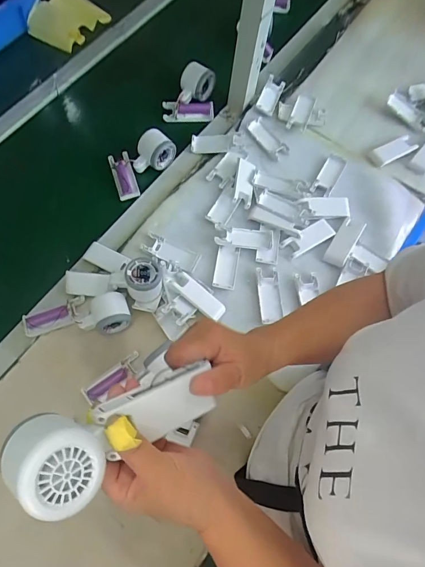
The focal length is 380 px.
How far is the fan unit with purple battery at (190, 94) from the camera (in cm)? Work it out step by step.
Endpoints: (192, 61), (192, 122)
Physical size ~ 12.8 cm
Apparent size = 122 - 61 = 61 px
Depth = focal length * physical size / apparent size = 380 * 12.8 / 61 = 79.7 cm
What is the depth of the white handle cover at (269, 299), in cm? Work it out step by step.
Endpoints: (260, 267), (267, 324)
Physical size ~ 9.9 cm
Apparent size = sqrt((267 - 260)**2 + (324 - 267)**2) = 57 px
Depth = focal length * physical size / apparent size = 380 * 9.9 / 57 = 66.0 cm
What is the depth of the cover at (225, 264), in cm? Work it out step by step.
Endpoints: (230, 244), (222, 289)
Physical size ~ 8.0 cm
Apparent size = sqrt((230 - 222)**2 + (289 - 244)**2) = 46 px
Depth = focal length * physical size / apparent size = 380 * 8.0 / 46 = 66.1 cm
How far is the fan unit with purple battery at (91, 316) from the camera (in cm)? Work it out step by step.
Endpoints: (24, 327), (129, 309)
Physical size ~ 17.5 cm
Apparent size = sqrt((129 - 24)**2 + (327 - 309)**2) = 107 px
Depth = focal length * physical size / apparent size = 380 * 17.5 / 107 = 62.1 cm
